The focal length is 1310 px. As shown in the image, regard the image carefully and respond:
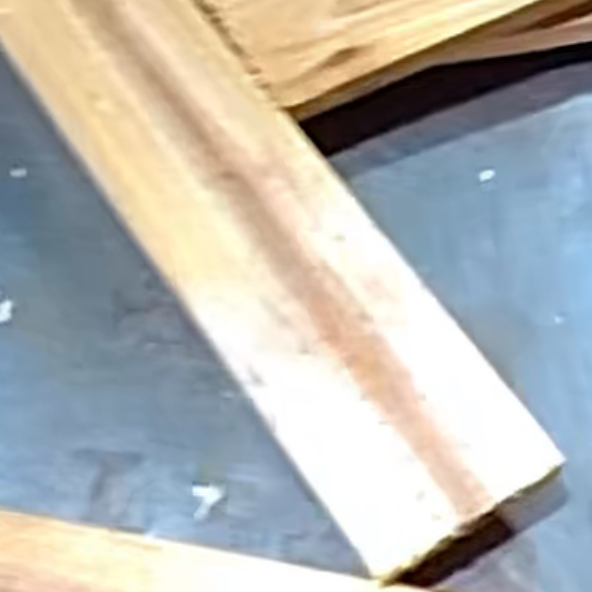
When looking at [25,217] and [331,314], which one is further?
[25,217]

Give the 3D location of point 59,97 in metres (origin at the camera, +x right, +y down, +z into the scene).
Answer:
(-0.101, -0.085, 0.560)

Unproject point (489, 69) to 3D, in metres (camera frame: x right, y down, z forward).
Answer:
(0.087, -0.102, 0.588)

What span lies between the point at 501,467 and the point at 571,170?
0.17 m

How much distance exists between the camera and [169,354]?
529 millimetres

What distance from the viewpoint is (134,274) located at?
1.788ft

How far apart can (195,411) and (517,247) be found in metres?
0.15

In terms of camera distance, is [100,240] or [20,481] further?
[100,240]

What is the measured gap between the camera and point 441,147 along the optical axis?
579 millimetres

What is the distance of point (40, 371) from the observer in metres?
0.53

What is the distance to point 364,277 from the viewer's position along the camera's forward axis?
0.51 metres

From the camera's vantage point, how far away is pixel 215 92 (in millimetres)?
545

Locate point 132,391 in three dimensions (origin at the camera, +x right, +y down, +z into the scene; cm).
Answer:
(-6.5, 3.8, 52.2)

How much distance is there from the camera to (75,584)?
46.1 cm

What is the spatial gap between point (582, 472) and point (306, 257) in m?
0.13

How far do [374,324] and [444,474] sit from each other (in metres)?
0.06

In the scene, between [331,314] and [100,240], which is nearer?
[331,314]

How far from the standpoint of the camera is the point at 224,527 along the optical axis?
1.612 ft

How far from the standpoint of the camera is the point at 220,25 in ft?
1.85

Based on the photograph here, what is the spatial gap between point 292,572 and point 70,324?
14.6 cm

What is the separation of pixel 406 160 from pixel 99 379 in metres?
0.16
